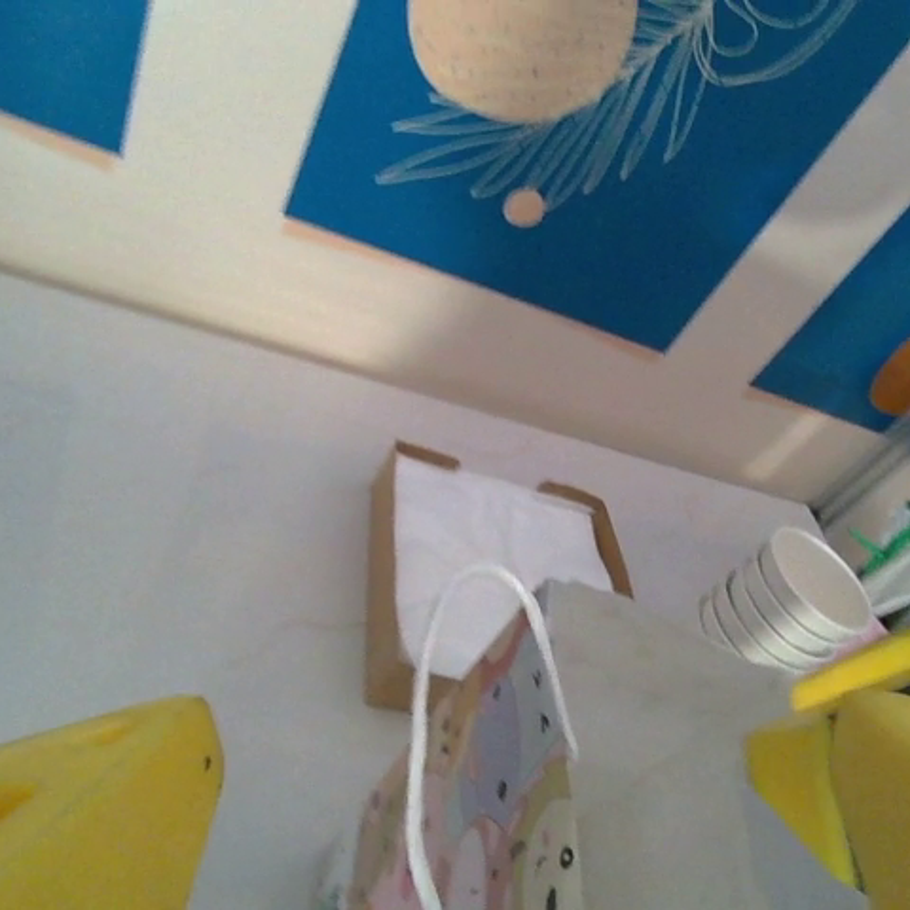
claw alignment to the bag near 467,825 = left 1.7 cm, down 14.6 cm
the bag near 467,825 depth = 24.7 cm
